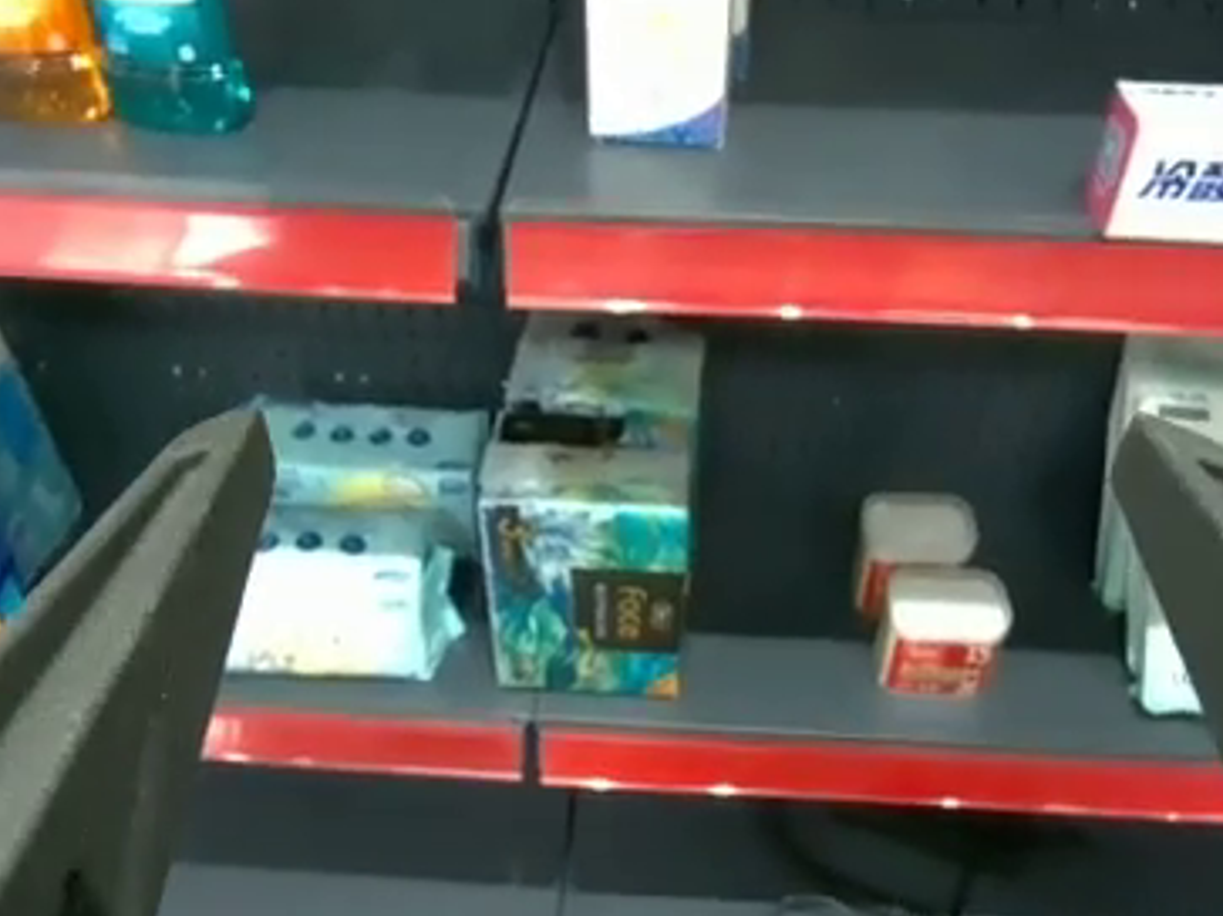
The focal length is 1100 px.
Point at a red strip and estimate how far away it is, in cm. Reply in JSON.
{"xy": [749, 271], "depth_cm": 51.3}
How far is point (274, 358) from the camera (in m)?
0.923
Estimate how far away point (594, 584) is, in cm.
71.7
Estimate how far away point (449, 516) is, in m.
0.821
